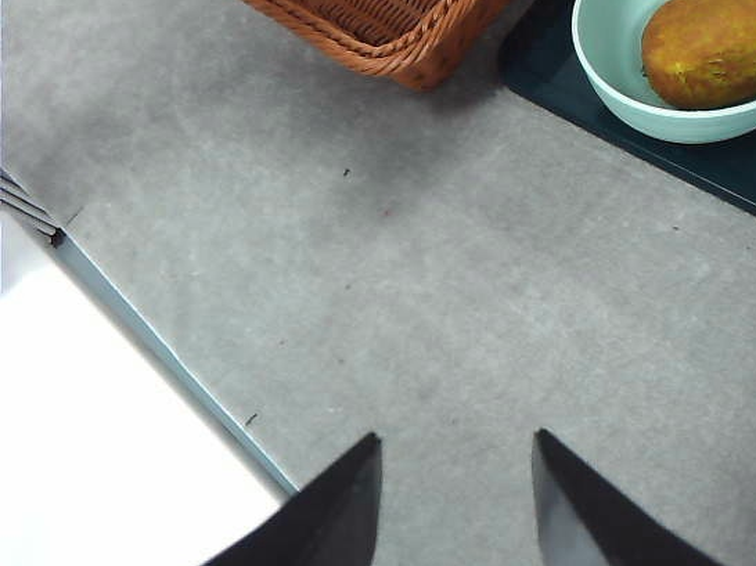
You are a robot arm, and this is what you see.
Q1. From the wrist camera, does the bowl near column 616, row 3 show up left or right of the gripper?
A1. right

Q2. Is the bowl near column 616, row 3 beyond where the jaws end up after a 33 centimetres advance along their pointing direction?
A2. no

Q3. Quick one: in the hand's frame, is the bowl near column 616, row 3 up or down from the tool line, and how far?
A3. up 9.9 centimetres

